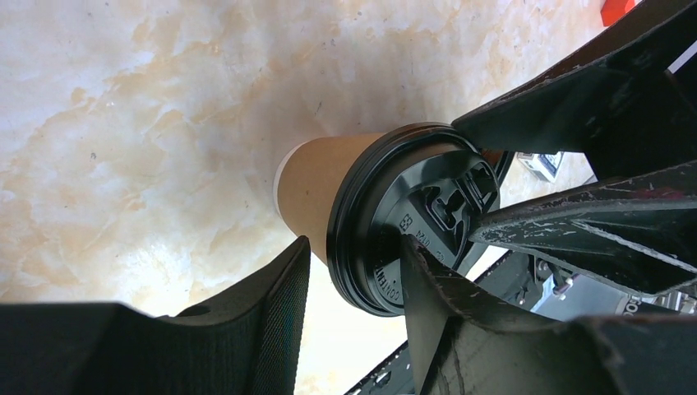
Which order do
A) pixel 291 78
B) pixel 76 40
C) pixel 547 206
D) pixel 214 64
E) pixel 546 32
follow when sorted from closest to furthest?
1. pixel 547 206
2. pixel 76 40
3. pixel 214 64
4. pixel 291 78
5. pixel 546 32

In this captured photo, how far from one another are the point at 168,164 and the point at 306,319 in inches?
5.61

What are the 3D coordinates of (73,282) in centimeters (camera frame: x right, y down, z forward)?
(-13.1, 4.0, 16.4)

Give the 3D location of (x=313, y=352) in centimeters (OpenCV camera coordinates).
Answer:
(-3.1, 11.6, 26.5)

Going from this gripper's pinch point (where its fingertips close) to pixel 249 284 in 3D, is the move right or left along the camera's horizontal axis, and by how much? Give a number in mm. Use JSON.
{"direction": "left", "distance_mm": 28}

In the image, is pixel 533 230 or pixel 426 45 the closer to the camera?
pixel 533 230

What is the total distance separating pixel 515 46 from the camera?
339mm

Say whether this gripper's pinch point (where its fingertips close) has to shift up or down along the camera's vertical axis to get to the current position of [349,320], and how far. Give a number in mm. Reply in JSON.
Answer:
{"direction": "down", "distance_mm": 78}

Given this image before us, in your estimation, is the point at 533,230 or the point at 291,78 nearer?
the point at 533,230

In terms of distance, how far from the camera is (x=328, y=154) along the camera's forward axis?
17.4 centimetres

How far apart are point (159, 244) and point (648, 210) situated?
0.211 meters

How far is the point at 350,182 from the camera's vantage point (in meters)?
0.135

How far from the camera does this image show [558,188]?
46.5cm

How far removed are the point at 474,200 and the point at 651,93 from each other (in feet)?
0.287

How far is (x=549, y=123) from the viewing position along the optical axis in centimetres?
16.5

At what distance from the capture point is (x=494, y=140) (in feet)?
0.567

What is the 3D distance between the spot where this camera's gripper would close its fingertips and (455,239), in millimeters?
47

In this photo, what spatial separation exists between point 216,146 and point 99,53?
0.064 m

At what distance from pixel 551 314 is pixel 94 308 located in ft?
2.026

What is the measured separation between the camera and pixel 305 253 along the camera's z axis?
0.417 ft

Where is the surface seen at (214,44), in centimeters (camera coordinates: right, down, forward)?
(-7.1, -7.7, 17.9)

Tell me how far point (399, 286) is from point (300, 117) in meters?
0.122

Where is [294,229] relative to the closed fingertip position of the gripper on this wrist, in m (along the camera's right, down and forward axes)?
(-0.032, -0.002, 0.044)

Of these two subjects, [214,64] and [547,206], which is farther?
[214,64]

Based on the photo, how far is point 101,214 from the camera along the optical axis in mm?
165

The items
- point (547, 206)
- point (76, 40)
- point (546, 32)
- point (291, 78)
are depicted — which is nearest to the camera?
point (547, 206)

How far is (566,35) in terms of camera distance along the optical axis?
39.4cm
